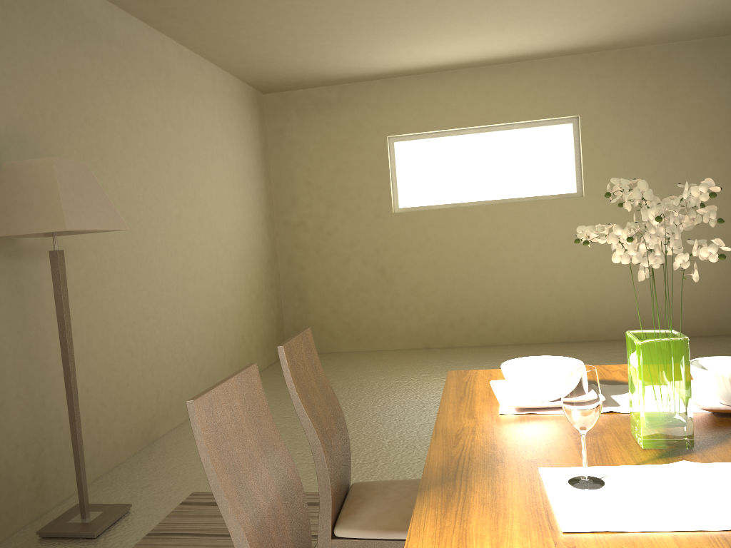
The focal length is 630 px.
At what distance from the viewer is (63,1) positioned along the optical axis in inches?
147

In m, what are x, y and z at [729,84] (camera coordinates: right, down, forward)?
(3.61, -1.88, 6.29)

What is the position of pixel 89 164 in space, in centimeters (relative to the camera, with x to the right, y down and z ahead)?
(-169, -67, 388)

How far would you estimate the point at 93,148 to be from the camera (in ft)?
12.9

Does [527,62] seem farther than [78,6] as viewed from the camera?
Yes

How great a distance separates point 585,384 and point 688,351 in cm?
33

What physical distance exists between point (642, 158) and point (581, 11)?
1946 millimetres

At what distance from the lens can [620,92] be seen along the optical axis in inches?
255

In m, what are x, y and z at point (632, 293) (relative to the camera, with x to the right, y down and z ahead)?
(2.79, 0.20, 6.60)

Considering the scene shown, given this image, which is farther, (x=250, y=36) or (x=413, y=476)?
(x=250, y=36)

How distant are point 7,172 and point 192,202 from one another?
2320 mm

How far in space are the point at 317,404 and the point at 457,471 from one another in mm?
676

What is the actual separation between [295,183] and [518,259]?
2610 millimetres

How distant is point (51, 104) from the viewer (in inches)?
140

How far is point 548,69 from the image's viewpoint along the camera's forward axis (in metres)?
6.59

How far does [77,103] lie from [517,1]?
3245mm

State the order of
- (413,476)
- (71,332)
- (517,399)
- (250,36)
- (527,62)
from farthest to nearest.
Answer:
(527,62), (250,36), (413,476), (71,332), (517,399)

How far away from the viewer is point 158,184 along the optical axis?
15.4 ft

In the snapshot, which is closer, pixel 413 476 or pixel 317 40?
pixel 413 476

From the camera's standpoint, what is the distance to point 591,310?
669 centimetres

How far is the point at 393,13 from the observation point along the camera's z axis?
4.88 metres

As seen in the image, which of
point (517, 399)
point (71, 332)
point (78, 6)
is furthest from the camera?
point (78, 6)

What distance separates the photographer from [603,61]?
6487 millimetres
